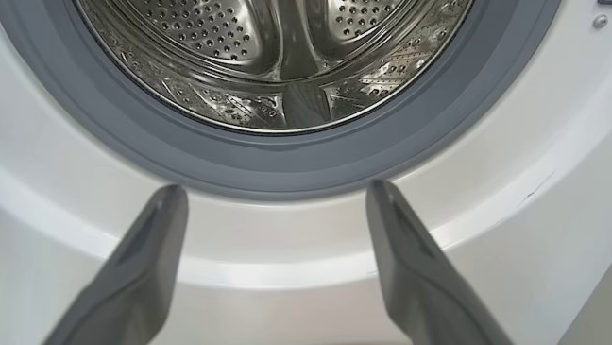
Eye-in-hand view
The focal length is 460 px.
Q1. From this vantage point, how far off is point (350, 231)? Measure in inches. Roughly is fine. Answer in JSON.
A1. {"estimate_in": 16}

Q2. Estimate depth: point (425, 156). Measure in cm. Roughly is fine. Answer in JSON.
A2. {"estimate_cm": 36}

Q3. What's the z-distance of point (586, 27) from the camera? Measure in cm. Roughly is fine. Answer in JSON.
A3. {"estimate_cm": 29}

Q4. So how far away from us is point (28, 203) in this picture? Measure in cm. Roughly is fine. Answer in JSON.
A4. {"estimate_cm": 33}

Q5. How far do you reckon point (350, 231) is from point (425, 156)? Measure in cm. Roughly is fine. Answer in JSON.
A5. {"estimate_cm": 9}

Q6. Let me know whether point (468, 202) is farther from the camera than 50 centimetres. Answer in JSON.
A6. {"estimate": false}

